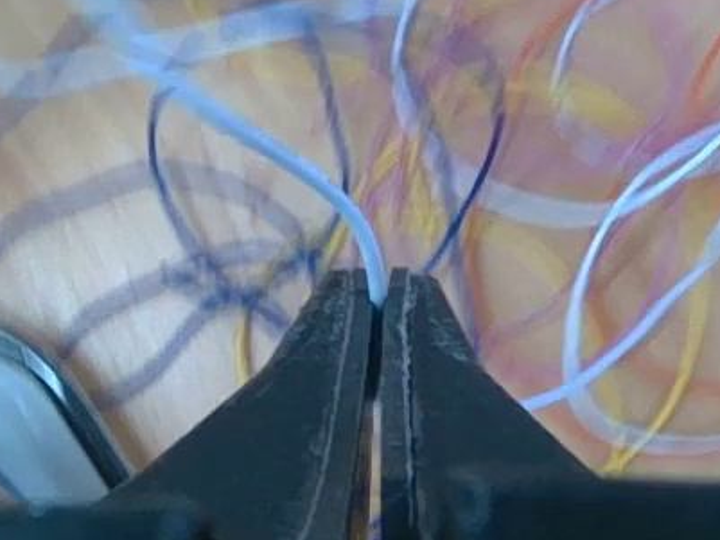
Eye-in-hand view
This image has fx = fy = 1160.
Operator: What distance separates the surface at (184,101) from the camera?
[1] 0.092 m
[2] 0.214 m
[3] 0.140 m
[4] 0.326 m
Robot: 4
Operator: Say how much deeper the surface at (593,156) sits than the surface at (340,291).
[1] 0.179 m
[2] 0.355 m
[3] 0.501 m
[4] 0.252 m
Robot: 1
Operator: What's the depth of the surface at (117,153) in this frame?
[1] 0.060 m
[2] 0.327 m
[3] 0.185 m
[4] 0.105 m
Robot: 2
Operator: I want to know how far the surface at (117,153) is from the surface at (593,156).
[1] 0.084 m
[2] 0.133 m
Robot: 2
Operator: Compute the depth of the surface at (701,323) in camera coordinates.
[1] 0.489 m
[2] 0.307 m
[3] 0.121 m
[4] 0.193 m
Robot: 2
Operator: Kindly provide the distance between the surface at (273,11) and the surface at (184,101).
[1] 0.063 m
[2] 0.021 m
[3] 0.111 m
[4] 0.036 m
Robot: 4
